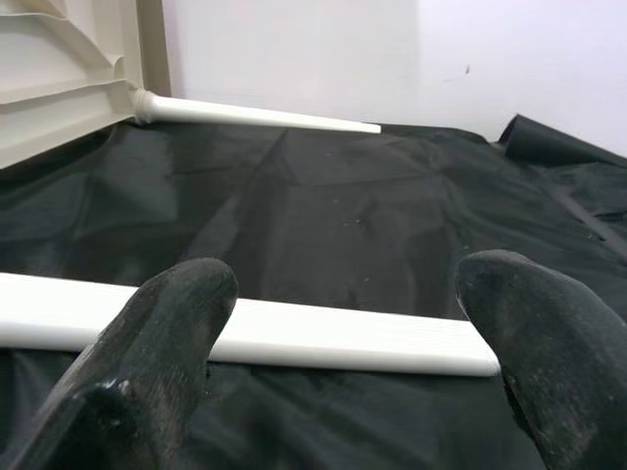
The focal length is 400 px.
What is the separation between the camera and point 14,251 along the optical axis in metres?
0.232

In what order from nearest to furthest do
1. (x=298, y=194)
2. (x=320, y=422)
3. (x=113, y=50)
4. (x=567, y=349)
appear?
(x=567, y=349)
(x=320, y=422)
(x=298, y=194)
(x=113, y=50)

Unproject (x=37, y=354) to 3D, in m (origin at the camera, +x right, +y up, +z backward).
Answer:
(-0.113, -0.052, -0.161)

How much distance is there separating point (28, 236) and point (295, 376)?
0.657 feet

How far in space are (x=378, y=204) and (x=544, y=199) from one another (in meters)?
0.206

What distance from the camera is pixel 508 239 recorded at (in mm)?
328

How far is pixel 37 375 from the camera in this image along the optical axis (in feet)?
0.492

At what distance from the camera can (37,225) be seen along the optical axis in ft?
0.864

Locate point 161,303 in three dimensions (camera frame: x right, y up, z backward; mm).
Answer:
(-27, -13, -70)

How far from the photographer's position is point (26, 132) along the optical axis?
0.379 meters

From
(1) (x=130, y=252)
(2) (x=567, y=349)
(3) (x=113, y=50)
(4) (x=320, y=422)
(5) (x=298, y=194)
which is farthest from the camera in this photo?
(3) (x=113, y=50)

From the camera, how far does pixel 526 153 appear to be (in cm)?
56.0

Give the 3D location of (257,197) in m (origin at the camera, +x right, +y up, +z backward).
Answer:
(-0.048, 0.027, -0.339)

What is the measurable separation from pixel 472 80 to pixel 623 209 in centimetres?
34.9

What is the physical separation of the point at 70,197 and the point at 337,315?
9.87 inches

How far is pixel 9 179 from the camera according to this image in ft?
1.115

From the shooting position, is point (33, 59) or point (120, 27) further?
point (120, 27)

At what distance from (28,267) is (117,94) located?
1.310 feet

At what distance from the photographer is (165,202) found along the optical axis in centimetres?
31.3

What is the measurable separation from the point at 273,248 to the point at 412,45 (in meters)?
0.551

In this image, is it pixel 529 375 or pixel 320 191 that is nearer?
pixel 529 375

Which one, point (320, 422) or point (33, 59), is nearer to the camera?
point (320, 422)

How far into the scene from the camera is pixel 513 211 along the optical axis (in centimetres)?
37.1
